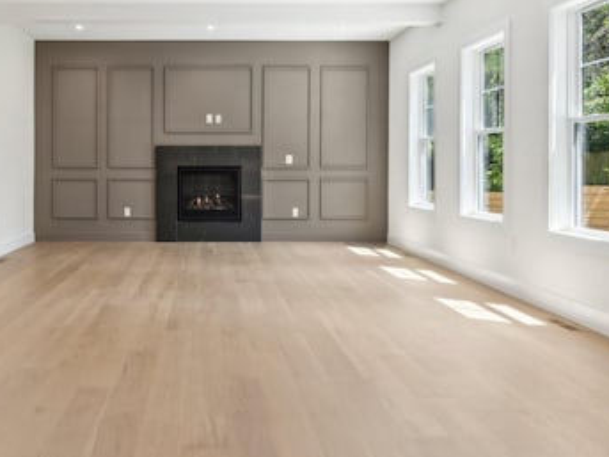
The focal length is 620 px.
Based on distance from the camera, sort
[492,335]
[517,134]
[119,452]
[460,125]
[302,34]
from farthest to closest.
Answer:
[302,34] → [460,125] → [517,134] → [492,335] → [119,452]

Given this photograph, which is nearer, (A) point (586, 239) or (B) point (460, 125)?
(A) point (586, 239)

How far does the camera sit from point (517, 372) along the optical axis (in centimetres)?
334

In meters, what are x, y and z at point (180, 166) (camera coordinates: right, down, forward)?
(-1.79, -0.89, 8.66)

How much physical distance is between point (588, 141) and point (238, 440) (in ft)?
11.6

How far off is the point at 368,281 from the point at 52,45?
5726 millimetres

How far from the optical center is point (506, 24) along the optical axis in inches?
216

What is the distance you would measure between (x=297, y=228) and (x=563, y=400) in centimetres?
626

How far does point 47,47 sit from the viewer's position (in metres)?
8.27

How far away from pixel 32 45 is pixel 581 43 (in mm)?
6864

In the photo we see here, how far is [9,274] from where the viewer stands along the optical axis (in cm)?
567

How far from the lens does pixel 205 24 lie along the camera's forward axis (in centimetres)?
702

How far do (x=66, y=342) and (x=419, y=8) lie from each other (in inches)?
215

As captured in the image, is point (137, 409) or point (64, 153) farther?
point (64, 153)

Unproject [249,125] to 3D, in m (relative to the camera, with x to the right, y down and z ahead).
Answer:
(-0.81, -1.49, 8.83)

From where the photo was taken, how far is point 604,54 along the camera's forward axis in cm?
444

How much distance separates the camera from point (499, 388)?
10.0 ft

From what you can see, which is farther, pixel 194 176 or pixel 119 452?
pixel 194 176

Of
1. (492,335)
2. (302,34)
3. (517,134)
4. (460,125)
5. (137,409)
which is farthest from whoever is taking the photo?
(302,34)

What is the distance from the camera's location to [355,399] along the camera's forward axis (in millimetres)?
2797

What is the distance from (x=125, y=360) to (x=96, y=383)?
0.38 m

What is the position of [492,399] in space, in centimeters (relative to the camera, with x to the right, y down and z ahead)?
(80, 74, 291)

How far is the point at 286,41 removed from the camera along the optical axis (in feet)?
28.8
